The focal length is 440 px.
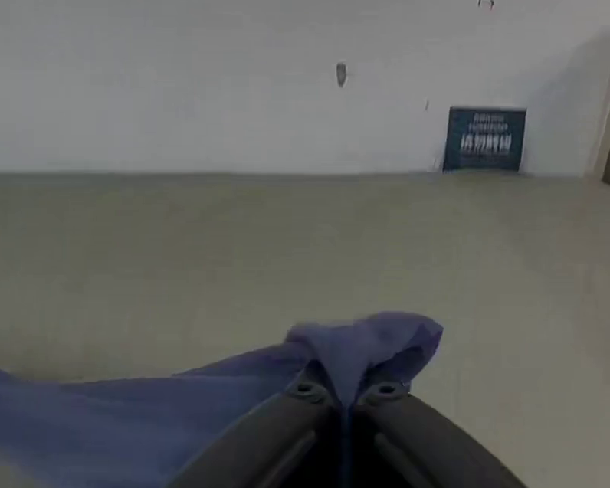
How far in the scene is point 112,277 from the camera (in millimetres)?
541

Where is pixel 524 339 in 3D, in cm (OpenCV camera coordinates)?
(23.8, 11.3, 43.6)

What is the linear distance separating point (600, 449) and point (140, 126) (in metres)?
0.87

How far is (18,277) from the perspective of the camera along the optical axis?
0.53 metres

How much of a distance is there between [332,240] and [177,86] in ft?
1.38

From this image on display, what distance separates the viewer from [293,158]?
0.84 metres

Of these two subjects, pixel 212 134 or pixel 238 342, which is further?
pixel 212 134

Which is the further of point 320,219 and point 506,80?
point 506,80

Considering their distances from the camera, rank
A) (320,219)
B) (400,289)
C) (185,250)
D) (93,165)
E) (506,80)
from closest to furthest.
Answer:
(400,289)
(185,250)
(320,219)
(506,80)
(93,165)

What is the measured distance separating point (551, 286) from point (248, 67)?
0.61 meters

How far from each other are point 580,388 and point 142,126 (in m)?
0.82

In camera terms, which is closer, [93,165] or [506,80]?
[506,80]

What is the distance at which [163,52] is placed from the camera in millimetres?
720

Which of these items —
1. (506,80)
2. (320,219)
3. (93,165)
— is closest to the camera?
(320,219)

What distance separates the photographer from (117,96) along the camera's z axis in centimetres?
76.4

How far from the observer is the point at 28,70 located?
2.382 feet

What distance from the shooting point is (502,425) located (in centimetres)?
35.4

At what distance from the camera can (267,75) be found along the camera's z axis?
0.75 metres

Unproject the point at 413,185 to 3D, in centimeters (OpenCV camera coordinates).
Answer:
(19.3, -10.2, 75.5)

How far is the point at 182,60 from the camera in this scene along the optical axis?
72.9 centimetres

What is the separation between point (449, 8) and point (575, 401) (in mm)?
668

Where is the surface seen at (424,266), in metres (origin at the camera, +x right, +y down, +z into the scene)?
(0.156, 0.032, 0.557)

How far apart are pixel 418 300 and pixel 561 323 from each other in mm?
175
